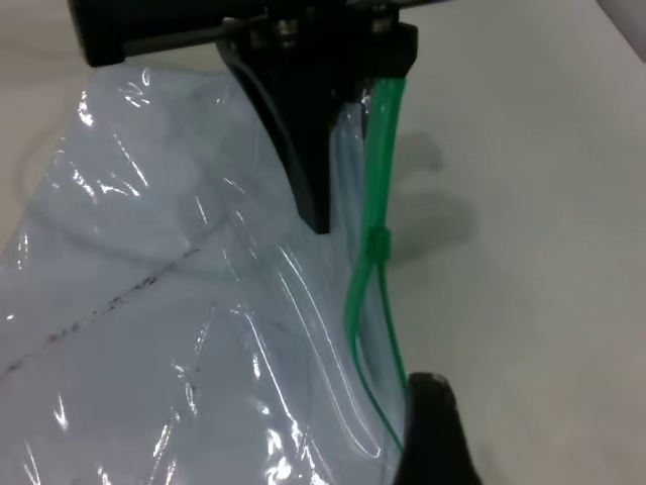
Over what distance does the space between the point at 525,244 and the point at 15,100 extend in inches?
11.52

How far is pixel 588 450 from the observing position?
29.3 cm

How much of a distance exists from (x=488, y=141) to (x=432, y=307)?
0.346ft

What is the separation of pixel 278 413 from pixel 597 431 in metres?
0.153

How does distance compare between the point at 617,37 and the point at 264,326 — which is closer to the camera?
the point at 264,326

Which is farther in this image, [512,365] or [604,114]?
[604,114]

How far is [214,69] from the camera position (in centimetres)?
36.2

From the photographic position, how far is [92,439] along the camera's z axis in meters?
0.285

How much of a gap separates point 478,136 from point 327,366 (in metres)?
0.159

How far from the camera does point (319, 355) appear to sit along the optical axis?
302 mm

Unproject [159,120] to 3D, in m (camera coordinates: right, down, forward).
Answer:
(-0.089, -0.072, 0.349)

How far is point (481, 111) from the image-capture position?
0.359 meters

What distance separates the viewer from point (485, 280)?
1.053ft

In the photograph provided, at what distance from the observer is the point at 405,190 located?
1.106 ft

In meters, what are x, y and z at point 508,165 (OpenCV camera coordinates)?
(0.107, -0.046, 0.346)

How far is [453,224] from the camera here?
331 millimetres

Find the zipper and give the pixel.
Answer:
(379, 152)
